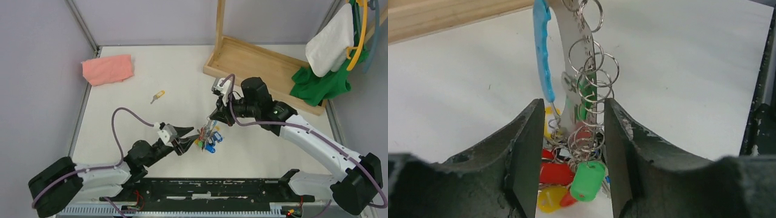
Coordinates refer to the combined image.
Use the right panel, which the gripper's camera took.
How wide must the gripper open to fit around the green-headed key at 587,179?
Answer: The green-headed key at 587,179: about 2.2 centimetres.
Can u tell how long the green-headed key at 587,179 is
Answer: Estimated 3.2 centimetres.
Checking: how far is the green-headed key at 587,179 from my camera right now?
Answer: Estimated at 21.1 centimetres.
